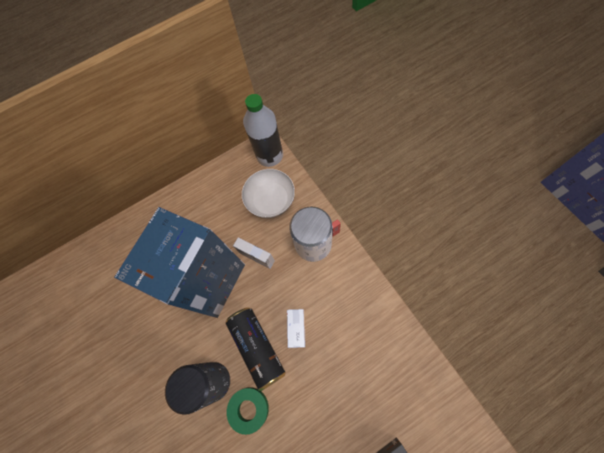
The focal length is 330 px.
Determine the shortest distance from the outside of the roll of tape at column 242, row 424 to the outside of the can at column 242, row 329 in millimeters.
5
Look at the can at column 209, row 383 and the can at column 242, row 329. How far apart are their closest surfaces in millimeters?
37
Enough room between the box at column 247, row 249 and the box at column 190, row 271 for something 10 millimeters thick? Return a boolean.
True
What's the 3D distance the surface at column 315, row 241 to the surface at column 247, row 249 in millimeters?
138
